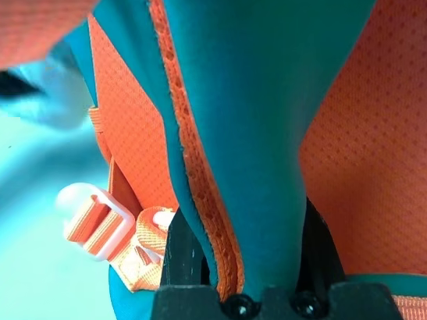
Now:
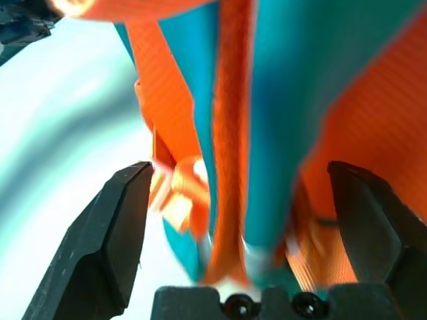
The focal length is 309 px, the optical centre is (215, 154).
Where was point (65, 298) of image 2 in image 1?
on the gripper
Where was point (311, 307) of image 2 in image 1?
on the gripper
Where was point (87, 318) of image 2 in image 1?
on the gripper
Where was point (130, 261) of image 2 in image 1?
on the gripper
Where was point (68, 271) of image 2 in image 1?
on the gripper
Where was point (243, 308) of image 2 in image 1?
on the gripper
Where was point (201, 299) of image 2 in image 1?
on the gripper
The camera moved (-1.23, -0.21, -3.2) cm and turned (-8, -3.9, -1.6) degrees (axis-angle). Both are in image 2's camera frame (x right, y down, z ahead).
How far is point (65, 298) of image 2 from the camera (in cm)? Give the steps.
Match in image 1: it moves with the camera, so can't triangulate
Estimated depth ~ 6.6 cm
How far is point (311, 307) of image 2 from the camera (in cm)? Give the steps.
Match in image 1: it moves with the camera, so can't triangulate
Estimated depth ~ 6.1 cm
